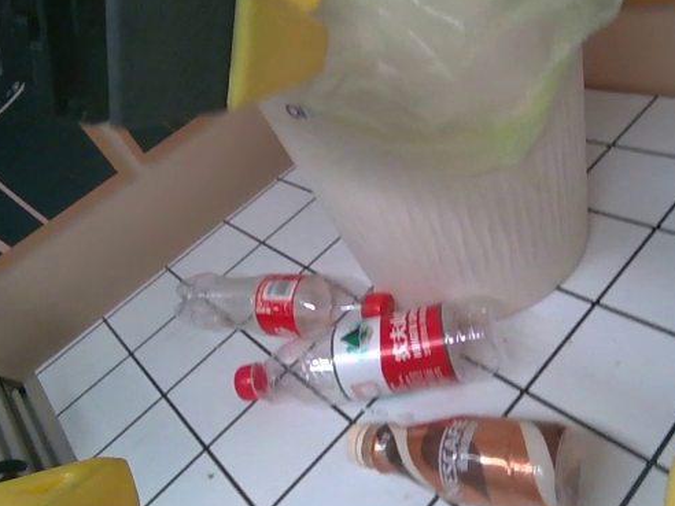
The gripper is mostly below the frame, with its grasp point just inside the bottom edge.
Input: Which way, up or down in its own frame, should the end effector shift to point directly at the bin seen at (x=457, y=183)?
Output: In gripper coordinates, the vertical direction toward the bin seen at (x=457, y=183) is down.
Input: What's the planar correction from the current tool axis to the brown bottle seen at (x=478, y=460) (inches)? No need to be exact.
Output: The in-plane displacement from the gripper axis to the brown bottle seen at (x=478, y=460) amounts to 2 inches right and 7 inches down.
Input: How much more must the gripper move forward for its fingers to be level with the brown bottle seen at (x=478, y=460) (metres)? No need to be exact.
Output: Still 0.18 metres.
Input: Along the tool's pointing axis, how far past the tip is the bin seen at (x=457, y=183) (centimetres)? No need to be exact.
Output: Roughly 28 centimetres ahead of the tips.
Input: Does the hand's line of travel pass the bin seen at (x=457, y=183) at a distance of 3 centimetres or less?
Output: nope
